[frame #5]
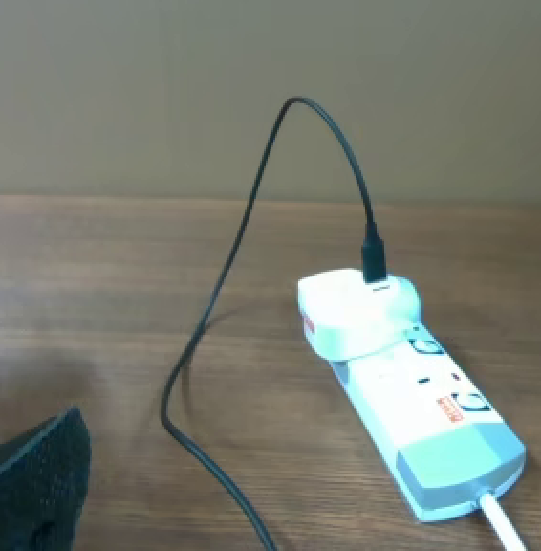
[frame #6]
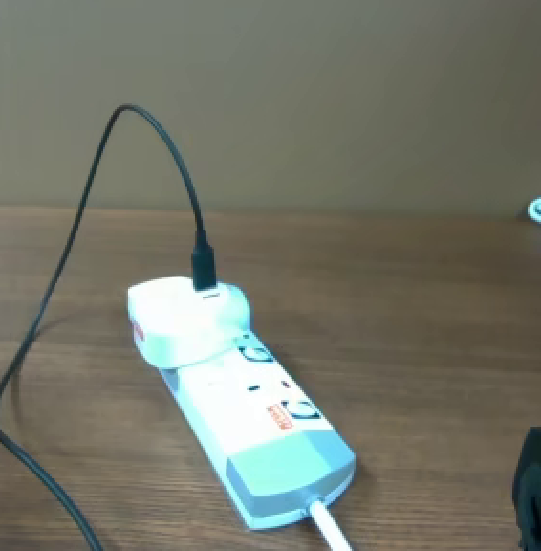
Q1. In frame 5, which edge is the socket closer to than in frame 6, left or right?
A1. Right

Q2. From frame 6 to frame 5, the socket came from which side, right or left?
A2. Left

